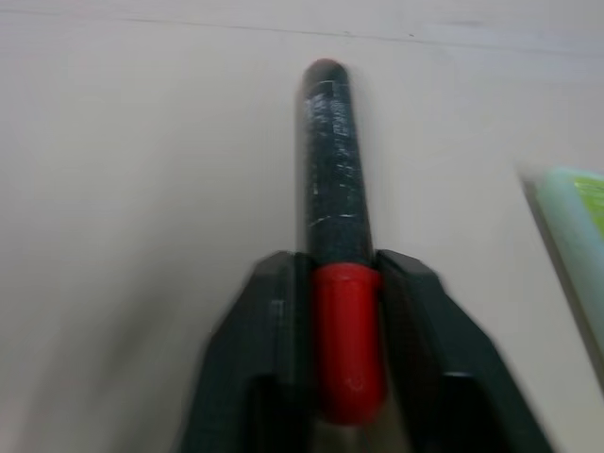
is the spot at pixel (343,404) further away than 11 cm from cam No
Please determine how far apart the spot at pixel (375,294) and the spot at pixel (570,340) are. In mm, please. About 64 mm apart.
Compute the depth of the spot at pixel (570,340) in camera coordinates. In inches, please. Close to 4.1 in.
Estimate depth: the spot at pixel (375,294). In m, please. Roughly 0.086 m.
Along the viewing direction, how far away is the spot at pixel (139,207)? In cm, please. I'd say 11.5 cm.
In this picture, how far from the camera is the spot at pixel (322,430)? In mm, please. 81 mm, roughly.
